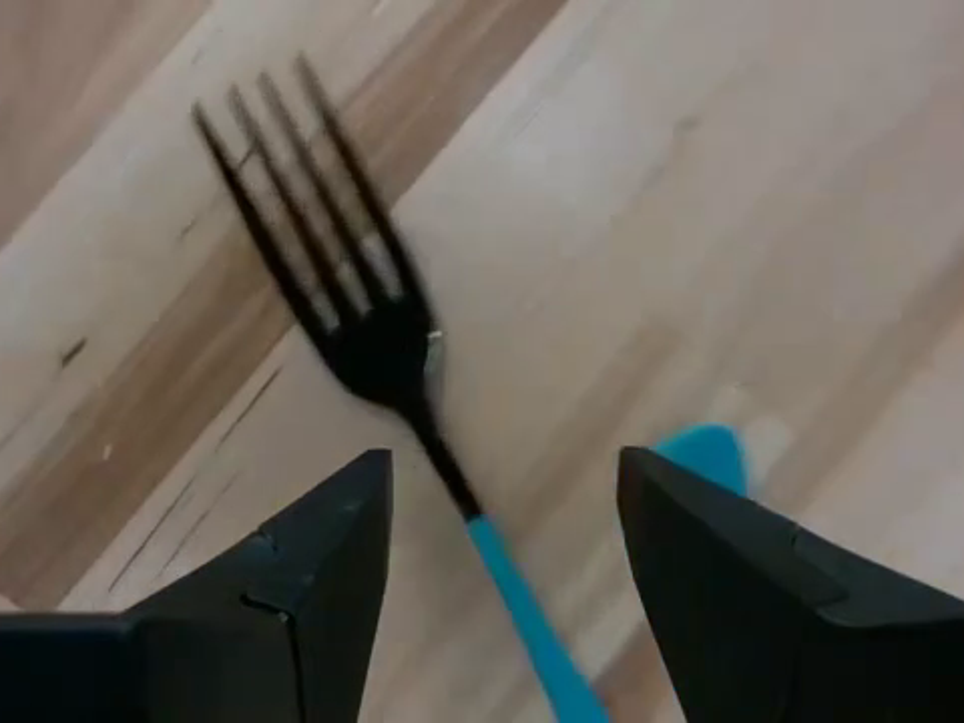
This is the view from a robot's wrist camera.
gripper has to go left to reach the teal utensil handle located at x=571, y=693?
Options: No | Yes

No

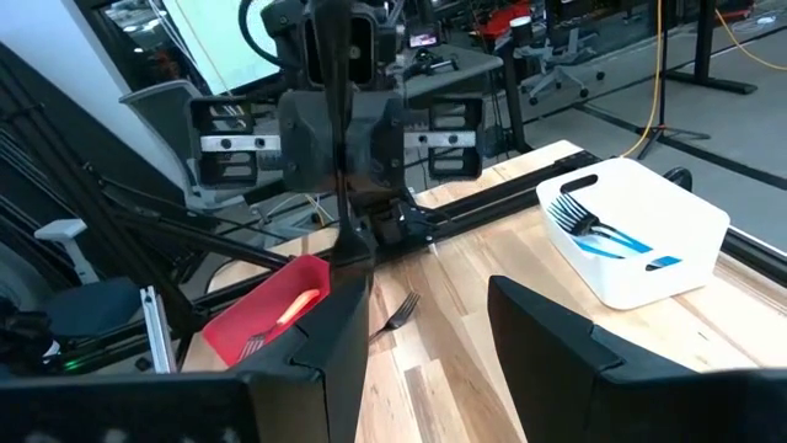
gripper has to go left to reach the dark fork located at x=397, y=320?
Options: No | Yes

Yes

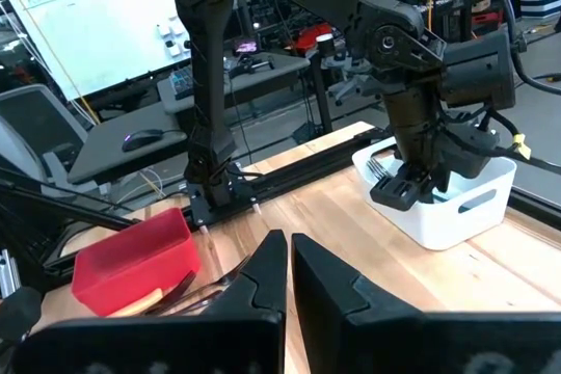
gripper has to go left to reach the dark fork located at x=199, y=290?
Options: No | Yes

Yes

